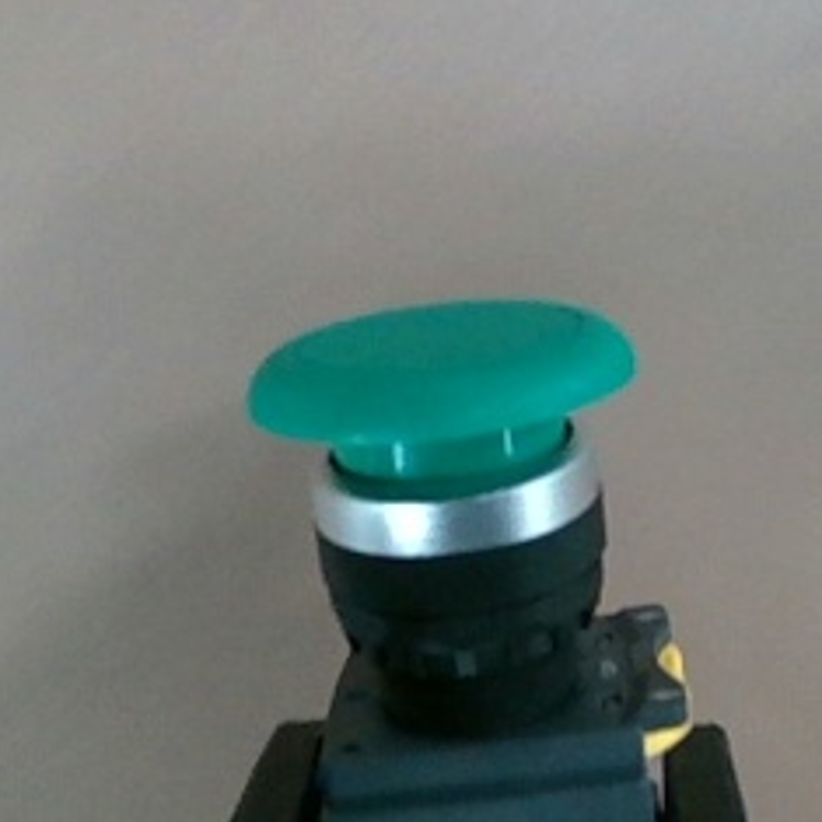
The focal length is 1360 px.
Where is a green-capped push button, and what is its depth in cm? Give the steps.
Position in the image: (445, 400)
Edge pixels: (258, 420), (626, 379)
Apparent size = √((626 − 258)² + (420 − 379)²) = 370 px
Physical size ≈ 3.8 cm
Distance = focal length × physical size ÷ apparent size = 1360 × 3.8 ÷ 370 = 14.0 cm
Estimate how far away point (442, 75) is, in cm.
25.7
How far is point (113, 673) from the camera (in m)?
0.277
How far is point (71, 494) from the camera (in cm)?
26.9
